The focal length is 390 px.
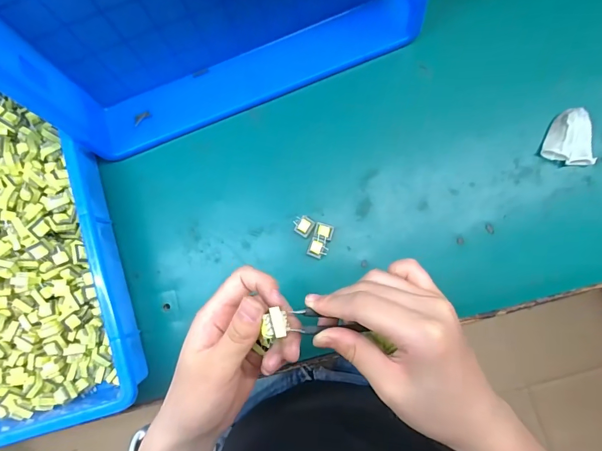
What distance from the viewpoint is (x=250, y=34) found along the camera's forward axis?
0.416 m

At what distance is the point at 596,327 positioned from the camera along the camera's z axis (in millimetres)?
1156

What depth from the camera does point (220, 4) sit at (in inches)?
14.39

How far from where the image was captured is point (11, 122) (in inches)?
15.45

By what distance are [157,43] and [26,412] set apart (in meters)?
0.385

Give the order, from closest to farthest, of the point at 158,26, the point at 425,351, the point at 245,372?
the point at 425,351 → the point at 245,372 → the point at 158,26

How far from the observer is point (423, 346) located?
21.5 centimetres

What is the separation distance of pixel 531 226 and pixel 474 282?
86 millimetres

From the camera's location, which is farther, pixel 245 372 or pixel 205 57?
pixel 205 57

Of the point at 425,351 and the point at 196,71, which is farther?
the point at 196,71

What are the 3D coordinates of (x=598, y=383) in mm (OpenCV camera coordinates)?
(918, 489, 1191)

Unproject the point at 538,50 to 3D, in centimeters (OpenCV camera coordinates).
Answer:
(26.5, -19.6, 43.1)

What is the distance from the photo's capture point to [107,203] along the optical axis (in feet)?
1.412

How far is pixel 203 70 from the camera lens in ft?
1.424

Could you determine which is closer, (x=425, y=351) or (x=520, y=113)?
(x=425, y=351)

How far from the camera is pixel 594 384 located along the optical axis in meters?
1.195

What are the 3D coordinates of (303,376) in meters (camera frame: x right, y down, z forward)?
(0.004, 0.202, 0.515)

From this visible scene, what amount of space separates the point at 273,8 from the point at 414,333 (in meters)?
0.348

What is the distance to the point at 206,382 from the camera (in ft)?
0.828

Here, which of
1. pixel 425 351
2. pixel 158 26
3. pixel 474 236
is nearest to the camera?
pixel 425 351

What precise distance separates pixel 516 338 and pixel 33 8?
60.71 inches

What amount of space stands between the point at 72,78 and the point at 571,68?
0.523m

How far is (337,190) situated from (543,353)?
1262mm
